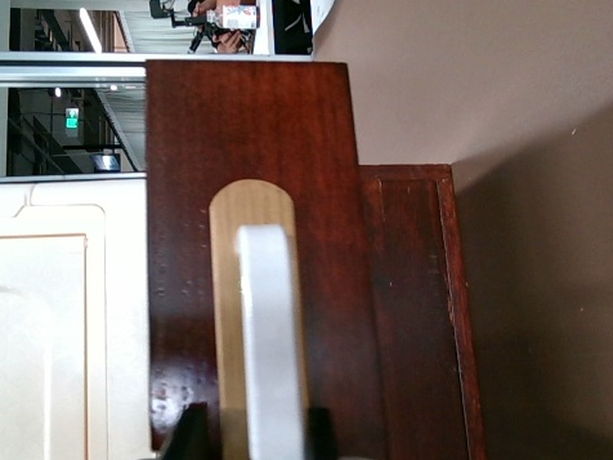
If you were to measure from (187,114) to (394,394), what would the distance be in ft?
0.75

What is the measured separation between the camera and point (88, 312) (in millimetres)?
302

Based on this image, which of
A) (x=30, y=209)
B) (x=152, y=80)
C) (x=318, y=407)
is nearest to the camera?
(x=318, y=407)

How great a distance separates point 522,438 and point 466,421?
50mm

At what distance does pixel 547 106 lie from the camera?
247 mm

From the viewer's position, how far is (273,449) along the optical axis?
13.0 cm

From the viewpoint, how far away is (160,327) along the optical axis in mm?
159

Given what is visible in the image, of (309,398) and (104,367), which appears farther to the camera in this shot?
(104,367)

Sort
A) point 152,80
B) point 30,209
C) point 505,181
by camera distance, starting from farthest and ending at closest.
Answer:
point 30,209, point 505,181, point 152,80

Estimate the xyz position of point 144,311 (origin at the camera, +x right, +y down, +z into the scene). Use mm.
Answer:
(-101, 51, 307)

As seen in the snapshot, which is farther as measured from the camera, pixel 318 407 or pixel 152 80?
pixel 152 80

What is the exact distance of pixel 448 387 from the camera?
1.070 ft

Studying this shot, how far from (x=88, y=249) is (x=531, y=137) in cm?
26.4

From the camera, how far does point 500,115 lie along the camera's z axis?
11.33 inches

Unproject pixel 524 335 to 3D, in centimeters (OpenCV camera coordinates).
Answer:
(11.7, 5.7, 27.1)

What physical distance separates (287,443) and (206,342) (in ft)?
0.15

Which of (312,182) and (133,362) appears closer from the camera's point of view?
(312,182)

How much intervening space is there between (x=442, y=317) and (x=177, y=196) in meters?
0.23

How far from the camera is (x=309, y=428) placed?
13.9 cm

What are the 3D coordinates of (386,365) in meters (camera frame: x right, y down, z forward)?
(0.052, 0.088, 0.322)

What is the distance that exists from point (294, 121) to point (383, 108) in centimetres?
31.9

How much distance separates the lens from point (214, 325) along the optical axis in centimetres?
16.2

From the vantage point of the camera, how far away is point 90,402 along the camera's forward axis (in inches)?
11.51
